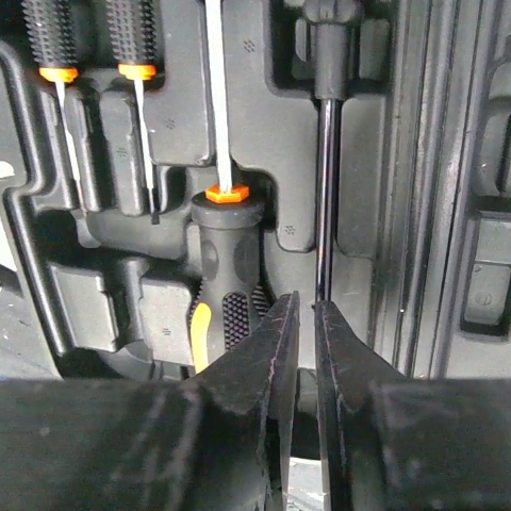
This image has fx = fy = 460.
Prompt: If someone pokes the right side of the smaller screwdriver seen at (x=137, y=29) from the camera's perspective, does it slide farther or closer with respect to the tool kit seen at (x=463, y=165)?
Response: farther

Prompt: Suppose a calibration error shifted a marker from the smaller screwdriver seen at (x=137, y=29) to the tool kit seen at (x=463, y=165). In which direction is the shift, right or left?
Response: right

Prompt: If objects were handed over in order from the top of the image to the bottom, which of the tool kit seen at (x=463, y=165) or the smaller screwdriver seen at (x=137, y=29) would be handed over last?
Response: the tool kit

